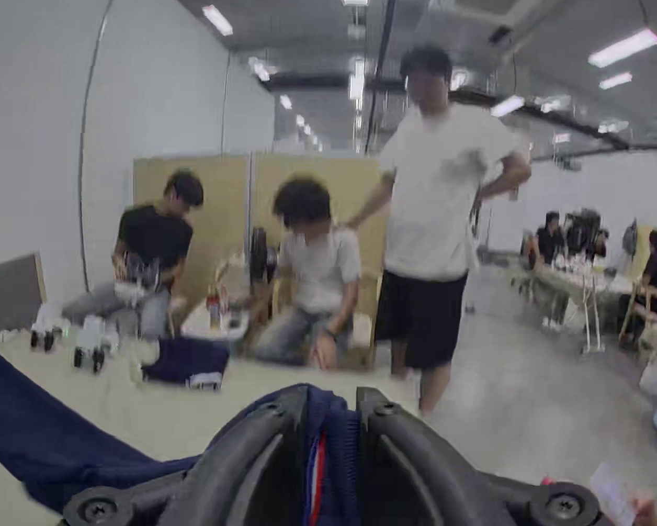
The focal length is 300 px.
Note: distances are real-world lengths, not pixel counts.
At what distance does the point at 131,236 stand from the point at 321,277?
3.469 feet

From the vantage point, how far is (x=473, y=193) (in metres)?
1.029

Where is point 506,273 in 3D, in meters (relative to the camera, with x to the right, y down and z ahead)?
(3.386, 0.189, 5.018)

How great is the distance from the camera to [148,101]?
2.041 m

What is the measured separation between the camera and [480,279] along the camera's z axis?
14.902ft

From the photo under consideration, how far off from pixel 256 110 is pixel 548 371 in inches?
214.90

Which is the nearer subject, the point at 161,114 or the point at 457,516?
the point at 457,516

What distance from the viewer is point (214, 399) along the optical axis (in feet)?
2.914

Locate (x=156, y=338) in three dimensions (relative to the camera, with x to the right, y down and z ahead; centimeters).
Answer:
(-81.2, 35.4, 122.3)

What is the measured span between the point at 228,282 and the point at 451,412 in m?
1.672

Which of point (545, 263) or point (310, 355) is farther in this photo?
point (545, 263)

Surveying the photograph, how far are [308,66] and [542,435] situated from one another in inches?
289.55

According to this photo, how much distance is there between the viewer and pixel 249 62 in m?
5.832

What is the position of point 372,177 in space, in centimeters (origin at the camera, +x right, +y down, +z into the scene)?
(28.8, -56.8, 190.6)

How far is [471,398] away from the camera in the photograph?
1.633 meters

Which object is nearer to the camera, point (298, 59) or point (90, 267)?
point (90, 267)

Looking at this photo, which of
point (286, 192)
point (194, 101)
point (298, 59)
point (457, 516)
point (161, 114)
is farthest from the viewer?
point (298, 59)

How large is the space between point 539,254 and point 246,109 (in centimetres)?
500.0

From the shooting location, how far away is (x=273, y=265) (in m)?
1.943

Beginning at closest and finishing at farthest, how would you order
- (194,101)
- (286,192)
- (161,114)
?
(286,192) < (161,114) < (194,101)

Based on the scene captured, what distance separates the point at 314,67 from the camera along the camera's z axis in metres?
5.856

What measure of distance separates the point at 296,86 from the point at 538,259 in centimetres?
593.5

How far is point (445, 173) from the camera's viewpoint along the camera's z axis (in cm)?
101.8
